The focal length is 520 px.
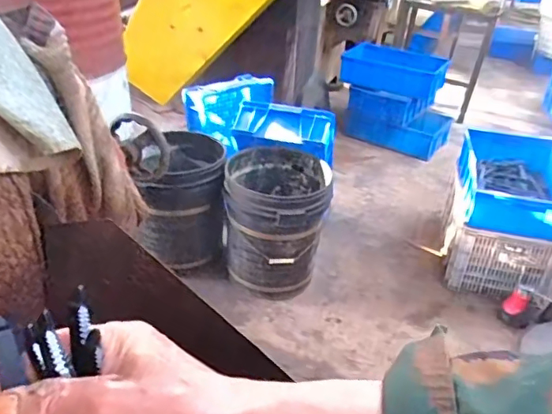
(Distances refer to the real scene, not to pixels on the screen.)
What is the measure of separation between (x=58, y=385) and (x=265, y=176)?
175.0cm

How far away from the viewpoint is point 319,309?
1.84 metres

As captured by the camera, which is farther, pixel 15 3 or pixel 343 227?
pixel 343 227

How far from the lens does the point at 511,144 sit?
7.150 ft

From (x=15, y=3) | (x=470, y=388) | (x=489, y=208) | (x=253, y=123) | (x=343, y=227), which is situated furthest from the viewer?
(x=343, y=227)

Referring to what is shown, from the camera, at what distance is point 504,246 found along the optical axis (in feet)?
5.91

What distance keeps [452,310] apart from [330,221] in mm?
717

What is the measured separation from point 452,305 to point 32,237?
1.64m

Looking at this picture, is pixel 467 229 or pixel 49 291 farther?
pixel 467 229

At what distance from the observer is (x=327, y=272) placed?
2.02m

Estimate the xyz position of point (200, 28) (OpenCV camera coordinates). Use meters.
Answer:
(-0.394, -0.940, 2.723)

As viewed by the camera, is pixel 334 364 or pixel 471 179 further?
pixel 471 179

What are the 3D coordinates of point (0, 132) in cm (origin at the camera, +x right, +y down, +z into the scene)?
(-25.0, -6.8, 46.9)

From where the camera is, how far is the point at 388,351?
1.72 meters

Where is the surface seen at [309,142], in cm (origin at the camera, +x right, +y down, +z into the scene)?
(12.1, -23.5, 188.8)

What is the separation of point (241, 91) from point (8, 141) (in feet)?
6.18

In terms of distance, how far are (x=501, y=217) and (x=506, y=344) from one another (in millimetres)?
437

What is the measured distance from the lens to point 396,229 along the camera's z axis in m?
2.29

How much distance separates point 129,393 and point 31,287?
0.33m

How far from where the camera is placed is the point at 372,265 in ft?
6.99

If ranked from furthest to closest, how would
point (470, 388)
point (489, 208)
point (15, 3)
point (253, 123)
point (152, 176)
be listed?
point (253, 123), point (489, 208), point (15, 3), point (152, 176), point (470, 388)

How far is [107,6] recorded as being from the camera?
1750 millimetres

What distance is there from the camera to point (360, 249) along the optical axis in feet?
7.34
